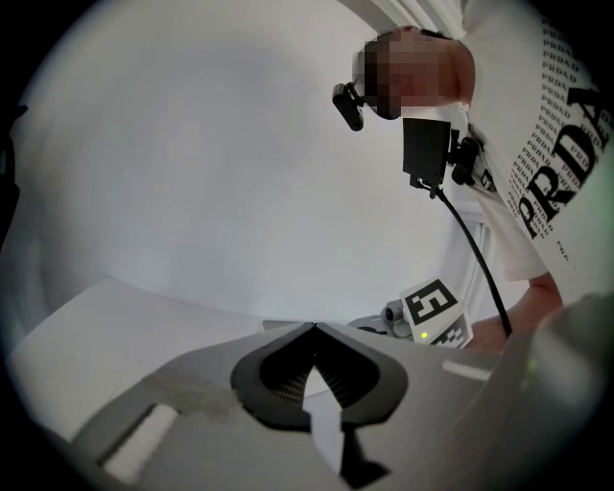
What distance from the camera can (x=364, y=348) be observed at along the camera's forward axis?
62 mm

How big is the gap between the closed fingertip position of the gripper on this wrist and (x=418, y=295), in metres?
0.154

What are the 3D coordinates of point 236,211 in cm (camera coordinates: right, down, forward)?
(-17.3, -8.1, 32.0)

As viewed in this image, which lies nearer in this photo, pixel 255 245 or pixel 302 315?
pixel 255 245

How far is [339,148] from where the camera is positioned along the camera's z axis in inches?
15.72

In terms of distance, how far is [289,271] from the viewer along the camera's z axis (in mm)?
407

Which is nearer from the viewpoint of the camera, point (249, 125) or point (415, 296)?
point (415, 296)

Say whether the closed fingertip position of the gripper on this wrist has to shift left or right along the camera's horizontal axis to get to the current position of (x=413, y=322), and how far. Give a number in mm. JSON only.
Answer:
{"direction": "right", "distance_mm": 118}

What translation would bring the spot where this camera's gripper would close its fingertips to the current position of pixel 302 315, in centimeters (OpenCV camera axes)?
(-2.9, 17.9, 34.4)

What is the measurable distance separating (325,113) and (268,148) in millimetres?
230

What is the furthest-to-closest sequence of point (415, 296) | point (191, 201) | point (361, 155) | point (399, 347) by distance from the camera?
point (361, 155)
point (191, 201)
point (415, 296)
point (399, 347)

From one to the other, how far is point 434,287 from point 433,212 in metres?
0.870

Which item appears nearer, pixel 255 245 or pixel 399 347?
pixel 399 347

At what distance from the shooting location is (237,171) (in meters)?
0.301

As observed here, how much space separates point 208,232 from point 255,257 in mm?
131

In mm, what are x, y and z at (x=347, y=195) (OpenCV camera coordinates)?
(124, -162, 443)

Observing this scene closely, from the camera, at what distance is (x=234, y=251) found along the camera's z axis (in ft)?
1.103

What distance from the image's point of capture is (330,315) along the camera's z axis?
1.674ft

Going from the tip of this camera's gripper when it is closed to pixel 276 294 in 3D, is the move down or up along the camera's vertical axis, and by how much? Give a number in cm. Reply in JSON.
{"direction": "down", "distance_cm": 9.2}

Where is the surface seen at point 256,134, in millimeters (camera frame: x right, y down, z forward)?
(-131, -277, 299)

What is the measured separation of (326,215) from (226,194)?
274 mm

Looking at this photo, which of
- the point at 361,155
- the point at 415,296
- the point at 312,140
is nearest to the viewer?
the point at 415,296

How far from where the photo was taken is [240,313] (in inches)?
14.59

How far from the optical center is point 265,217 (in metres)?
0.351

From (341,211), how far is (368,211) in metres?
0.128

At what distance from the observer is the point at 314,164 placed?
1.234 ft

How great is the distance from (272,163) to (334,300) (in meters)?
0.478
